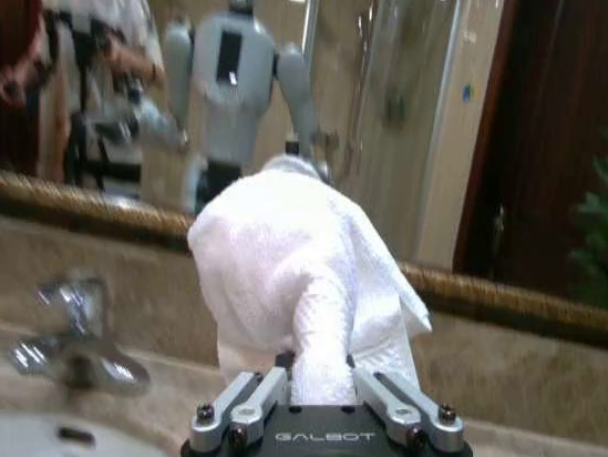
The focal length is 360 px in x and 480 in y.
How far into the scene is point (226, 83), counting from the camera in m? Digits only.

1.17

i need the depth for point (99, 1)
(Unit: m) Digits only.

1.53

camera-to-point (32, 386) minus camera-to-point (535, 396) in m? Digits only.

-0.11

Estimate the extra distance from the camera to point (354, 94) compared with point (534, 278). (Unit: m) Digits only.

1.41

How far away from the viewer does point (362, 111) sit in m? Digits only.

2.80

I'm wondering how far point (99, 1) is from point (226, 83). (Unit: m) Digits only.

0.81

